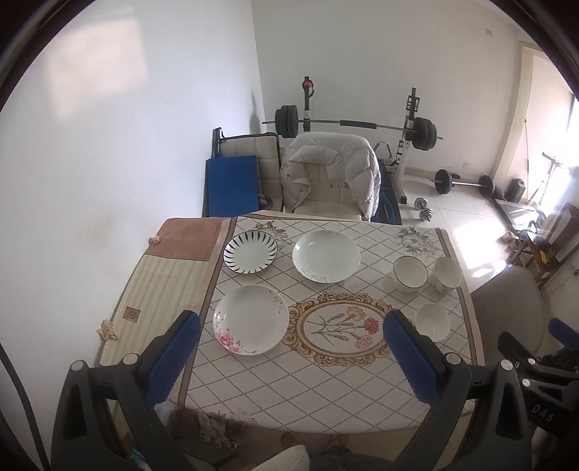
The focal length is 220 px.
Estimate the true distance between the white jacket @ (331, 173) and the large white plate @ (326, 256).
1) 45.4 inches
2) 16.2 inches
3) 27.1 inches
3) 27.1 inches
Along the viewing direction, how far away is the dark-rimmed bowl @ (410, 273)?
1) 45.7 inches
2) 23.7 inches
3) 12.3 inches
2) 23.7 inches
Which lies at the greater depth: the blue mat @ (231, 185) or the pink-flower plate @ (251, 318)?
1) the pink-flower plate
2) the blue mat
2) the blue mat
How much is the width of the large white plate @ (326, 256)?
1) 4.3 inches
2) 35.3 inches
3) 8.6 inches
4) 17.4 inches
3) 8.6 inches
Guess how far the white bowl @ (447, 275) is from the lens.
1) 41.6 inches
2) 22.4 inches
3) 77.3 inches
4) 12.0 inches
2) 22.4 inches
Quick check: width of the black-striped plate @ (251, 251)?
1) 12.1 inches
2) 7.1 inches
2) 7.1 inches
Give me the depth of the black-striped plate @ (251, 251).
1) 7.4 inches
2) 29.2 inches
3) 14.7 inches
2) 29.2 inches
